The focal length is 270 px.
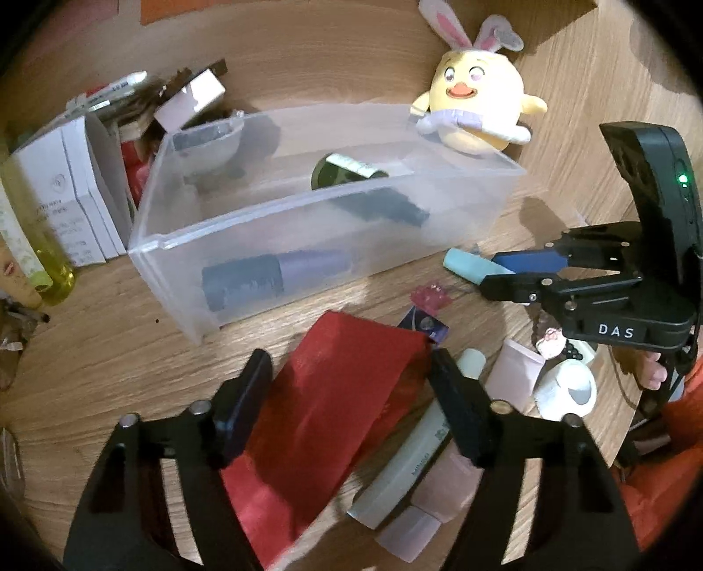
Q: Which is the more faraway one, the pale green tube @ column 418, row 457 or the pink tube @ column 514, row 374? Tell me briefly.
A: I'd go with the pink tube.
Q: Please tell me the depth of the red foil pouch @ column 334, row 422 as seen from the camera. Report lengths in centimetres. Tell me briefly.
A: Depth: 9.6 cm.
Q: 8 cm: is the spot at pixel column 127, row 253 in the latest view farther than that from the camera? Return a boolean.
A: True
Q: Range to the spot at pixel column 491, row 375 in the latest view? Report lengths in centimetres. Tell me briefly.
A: About 13.5 cm from the camera.
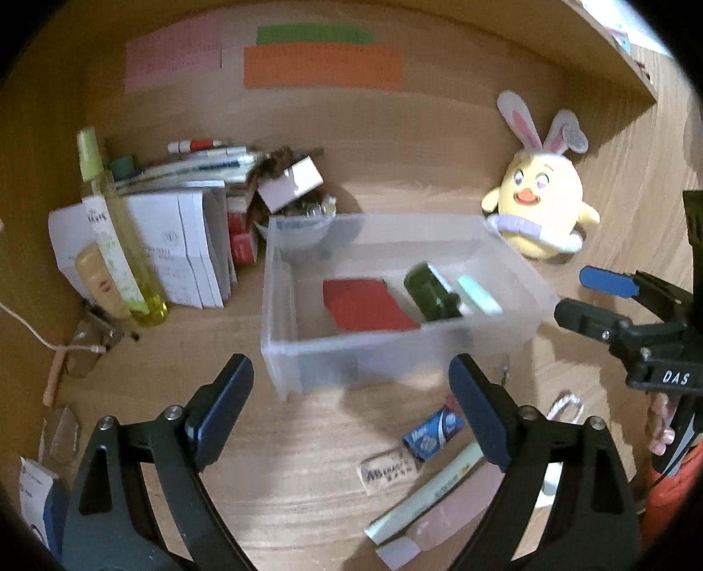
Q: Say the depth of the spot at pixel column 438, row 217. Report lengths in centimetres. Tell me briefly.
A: 29.7 cm.
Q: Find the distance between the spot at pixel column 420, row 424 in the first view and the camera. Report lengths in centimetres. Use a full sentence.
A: The spot at pixel column 420, row 424 in the first view sits about 11.1 cm away.
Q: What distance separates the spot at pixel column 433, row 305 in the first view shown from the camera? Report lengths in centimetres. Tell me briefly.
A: Close to 16.9 cm.
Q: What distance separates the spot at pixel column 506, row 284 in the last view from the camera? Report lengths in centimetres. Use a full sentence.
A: The spot at pixel column 506, row 284 in the last view sits about 27.4 cm away.
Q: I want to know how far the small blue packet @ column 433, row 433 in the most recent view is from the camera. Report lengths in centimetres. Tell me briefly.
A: Looks like 17.7 cm.
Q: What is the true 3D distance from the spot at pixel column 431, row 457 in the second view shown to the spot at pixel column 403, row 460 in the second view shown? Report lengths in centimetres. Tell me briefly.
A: Approximately 2.2 cm.
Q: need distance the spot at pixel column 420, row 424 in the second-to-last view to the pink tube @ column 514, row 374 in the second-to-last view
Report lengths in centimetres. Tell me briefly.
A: About 6.8 cm.
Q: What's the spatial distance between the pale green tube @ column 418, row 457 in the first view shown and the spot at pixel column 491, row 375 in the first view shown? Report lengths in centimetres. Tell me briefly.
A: About 6.8 cm apart.
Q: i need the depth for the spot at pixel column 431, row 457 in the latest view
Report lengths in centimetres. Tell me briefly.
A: Roughly 16.7 cm from the viewpoint.
